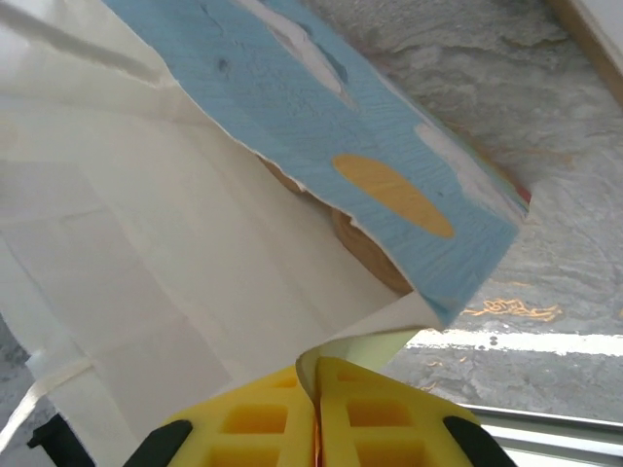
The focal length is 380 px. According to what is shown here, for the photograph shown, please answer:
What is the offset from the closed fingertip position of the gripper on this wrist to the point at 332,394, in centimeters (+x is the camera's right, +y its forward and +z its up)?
(0.3, -2.1, 0.5)

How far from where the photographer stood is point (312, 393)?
74 millimetres

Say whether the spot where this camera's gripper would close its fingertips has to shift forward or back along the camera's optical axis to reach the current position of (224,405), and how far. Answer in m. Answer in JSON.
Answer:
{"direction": "back", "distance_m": 0.024}

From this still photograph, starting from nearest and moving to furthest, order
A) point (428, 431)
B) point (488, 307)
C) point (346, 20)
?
1. point (428, 431)
2. point (488, 307)
3. point (346, 20)

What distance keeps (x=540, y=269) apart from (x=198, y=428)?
0.285 m

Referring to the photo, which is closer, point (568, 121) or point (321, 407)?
point (321, 407)

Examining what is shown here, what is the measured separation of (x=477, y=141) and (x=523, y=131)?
3.1 cm

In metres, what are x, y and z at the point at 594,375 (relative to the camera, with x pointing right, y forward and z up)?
(0.202, 0.269, -0.101)

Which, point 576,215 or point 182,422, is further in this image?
point 576,215

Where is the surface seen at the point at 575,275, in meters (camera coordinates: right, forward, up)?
(0.187, 0.267, -0.030)

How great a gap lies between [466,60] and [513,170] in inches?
3.54

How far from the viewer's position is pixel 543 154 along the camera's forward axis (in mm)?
267

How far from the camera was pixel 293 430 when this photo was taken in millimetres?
61

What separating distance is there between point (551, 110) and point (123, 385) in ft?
0.993

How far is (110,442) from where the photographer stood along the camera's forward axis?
0.441 ft

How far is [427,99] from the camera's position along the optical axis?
0.987 ft

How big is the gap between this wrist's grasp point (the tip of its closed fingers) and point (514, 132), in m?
0.257

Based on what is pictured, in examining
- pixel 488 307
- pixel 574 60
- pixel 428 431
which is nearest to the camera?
pixel 428 431

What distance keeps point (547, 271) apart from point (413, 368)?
137 millimetres

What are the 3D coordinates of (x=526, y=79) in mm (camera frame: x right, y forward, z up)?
(151, 266, 110)

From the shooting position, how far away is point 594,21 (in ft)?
0.684

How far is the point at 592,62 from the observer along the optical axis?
0.242m

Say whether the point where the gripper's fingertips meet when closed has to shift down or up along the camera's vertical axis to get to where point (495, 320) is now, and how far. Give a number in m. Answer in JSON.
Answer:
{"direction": "down", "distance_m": 0.033}

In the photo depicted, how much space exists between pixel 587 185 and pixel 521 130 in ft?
0.189

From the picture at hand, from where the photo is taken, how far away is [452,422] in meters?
0.062

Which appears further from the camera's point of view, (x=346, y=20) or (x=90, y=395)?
(x=346, y=20)

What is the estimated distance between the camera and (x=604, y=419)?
0.270m
